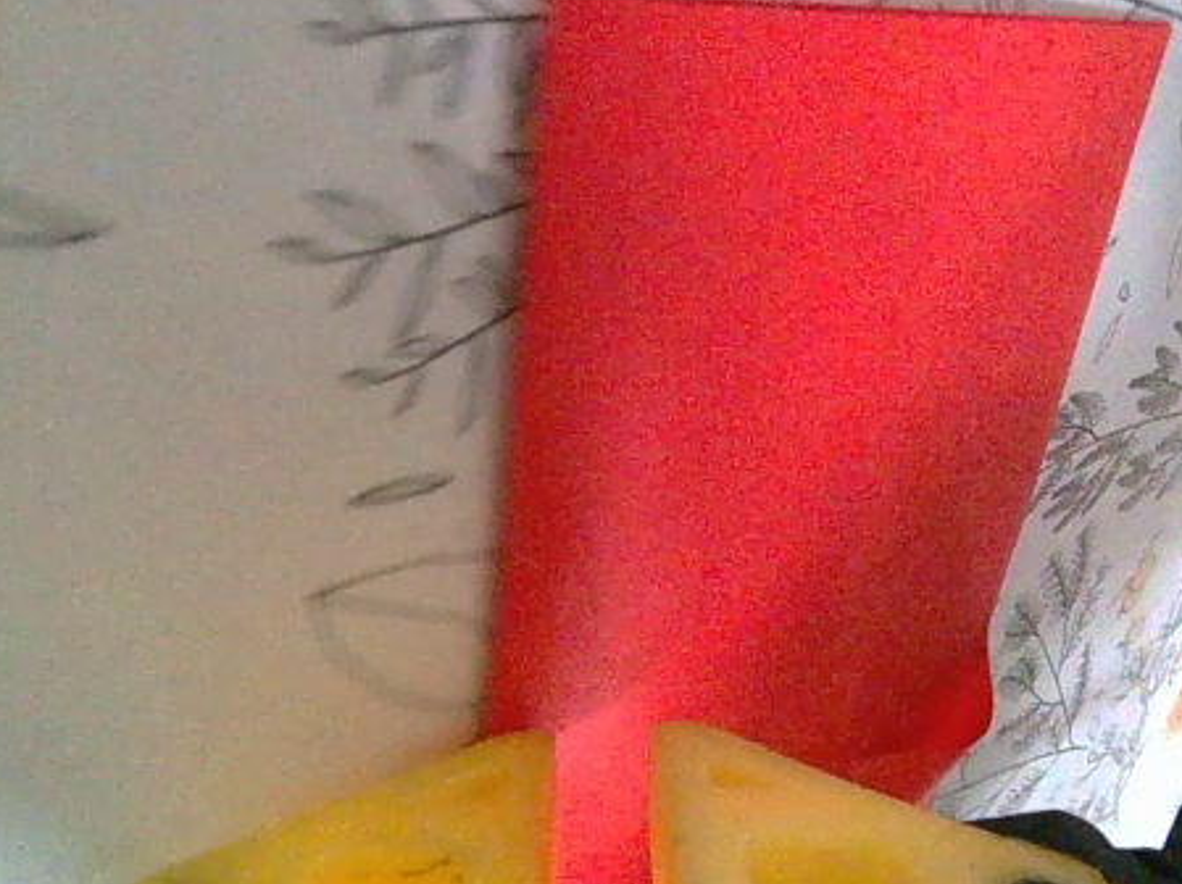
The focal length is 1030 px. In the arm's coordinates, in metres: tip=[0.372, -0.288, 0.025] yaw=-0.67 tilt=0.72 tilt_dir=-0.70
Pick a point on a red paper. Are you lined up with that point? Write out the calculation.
Red paper: pixel (820, 227)
Going straight down, the gripper lands at: (563, 741)
Gap right in the image ≈ 0.030 m
Gap up in the image ≈ 0.044 m
Image right, in the arm's axes = (cos(yaw), sin(yaw)) = (cos(-0.67), sin(-0.67)) = (0.784, -0.621)
Image up, in the arm's axes = (-sin(yaw), cos(yaw)) = (0.621, 0.784)
Move = gap right × image right + gap up × image up = 0.030 × (0.784, -0.621) + 0.044 × (0.621, 0.784) = (0.051, 0.016) m
Target = tip + move = (0.372, -0.288) + (0.051, 0.016) = (0.423, -0.272) m
Length of the move = √(0.051² + 0.016²) = 0.053 m
Lined up (within 0.02 m)? 0.053 ≥ 0.02, so no
